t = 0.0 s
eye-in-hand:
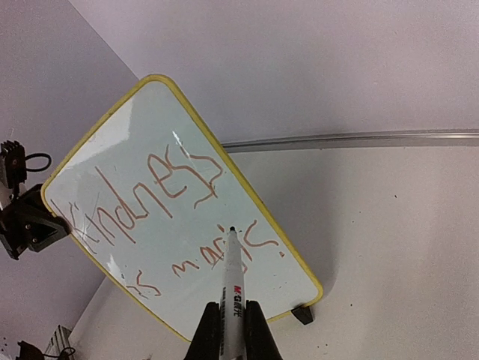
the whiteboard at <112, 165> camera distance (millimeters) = 232
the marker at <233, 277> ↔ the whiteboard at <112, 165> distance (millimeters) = 184
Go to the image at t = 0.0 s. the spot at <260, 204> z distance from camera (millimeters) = 240
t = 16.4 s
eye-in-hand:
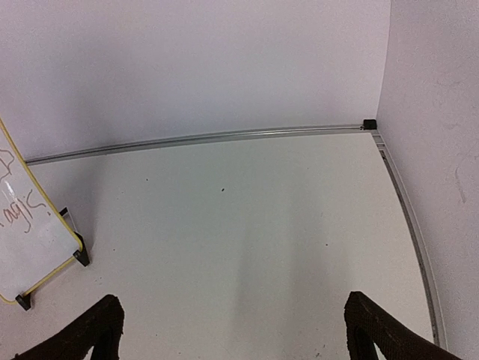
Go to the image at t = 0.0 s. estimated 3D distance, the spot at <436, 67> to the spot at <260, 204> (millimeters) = 339
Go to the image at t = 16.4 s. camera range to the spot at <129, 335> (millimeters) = 296
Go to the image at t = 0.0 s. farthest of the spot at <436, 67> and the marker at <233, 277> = spot at <436, 67>
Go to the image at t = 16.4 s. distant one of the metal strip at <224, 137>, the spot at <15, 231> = metal strip at <224, 137>
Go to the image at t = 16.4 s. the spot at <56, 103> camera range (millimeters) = 565
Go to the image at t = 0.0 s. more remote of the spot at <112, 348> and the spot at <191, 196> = spot at <112, 348>
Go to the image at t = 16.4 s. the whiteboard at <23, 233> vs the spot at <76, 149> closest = whiteboard at <23, 233>
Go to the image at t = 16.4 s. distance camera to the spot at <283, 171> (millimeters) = 454
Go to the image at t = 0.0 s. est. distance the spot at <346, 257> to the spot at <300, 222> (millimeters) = 104
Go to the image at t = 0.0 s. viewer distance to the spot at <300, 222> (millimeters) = 398
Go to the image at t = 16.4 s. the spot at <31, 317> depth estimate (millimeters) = 318
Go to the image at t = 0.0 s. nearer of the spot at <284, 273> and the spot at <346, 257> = spot at <284, 273>
